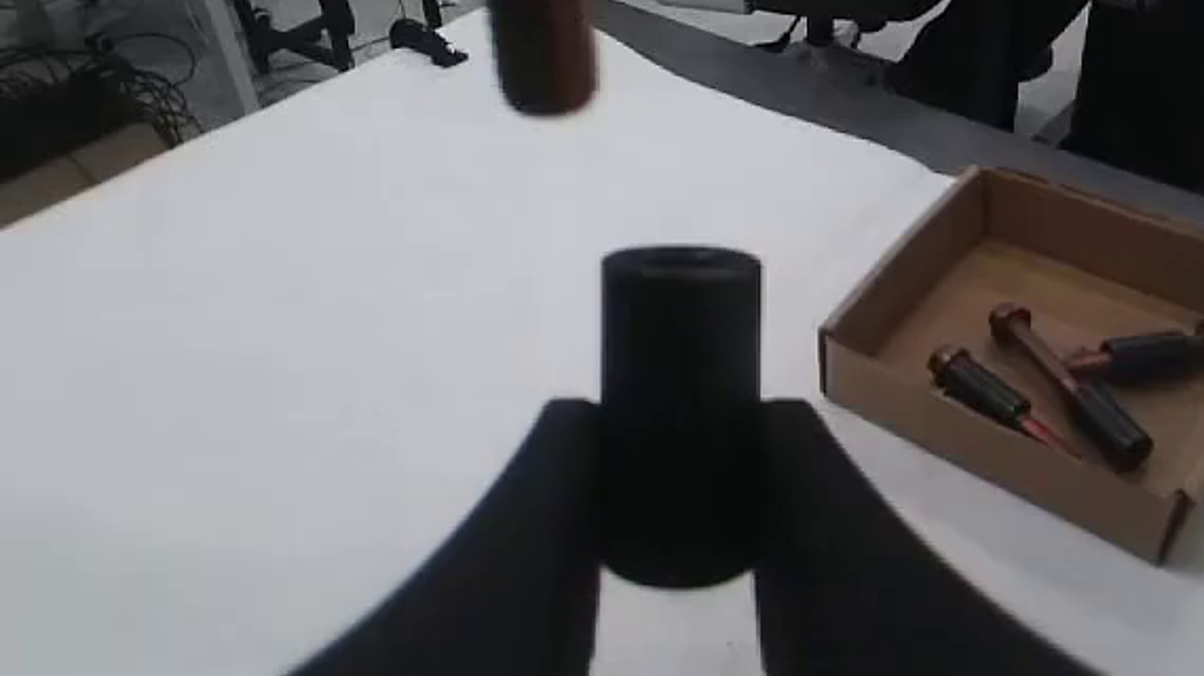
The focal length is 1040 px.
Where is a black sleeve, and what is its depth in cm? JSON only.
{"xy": [679, 415], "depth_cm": 11.0}
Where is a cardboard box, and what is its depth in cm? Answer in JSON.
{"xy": [1017, 465], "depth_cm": 40.8}
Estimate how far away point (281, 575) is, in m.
0.414
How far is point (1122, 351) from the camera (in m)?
0.455
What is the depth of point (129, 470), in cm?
46.5
